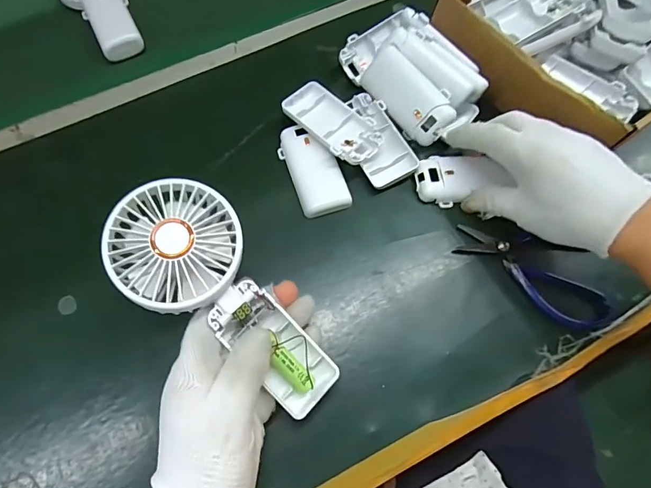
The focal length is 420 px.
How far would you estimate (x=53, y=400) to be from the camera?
29.8 cm

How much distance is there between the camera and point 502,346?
343 mm

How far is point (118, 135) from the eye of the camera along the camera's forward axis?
0.397 m

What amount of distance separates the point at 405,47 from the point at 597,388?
990mm

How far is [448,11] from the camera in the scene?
16.24 inches

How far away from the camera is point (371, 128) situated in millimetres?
389

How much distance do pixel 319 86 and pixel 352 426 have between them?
0.299m

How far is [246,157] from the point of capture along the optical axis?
39.3 cm

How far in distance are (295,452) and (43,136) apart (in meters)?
0.376

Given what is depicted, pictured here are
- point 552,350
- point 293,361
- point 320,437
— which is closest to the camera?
point 293,361

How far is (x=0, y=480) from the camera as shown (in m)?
0.275

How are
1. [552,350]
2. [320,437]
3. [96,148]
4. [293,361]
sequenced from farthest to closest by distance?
[96,148], [552,350], [320,437], [293,361]

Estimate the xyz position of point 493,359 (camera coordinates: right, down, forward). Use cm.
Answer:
(12.8, 8.9, 34.0)

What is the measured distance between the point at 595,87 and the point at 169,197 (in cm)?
38.3

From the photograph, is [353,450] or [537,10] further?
[537,10]

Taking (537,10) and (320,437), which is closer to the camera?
(320,437)

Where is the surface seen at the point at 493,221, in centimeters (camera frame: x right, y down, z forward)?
(14.3, -1.9, 38.1)

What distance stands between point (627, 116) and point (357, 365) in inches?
12.39

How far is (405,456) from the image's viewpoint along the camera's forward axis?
311mm

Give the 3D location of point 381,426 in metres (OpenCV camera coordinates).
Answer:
(0.040, 0.136, 0.317)

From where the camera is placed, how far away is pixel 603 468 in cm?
102.2

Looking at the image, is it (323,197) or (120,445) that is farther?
(323,197)

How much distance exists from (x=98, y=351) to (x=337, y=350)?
7.61 inches
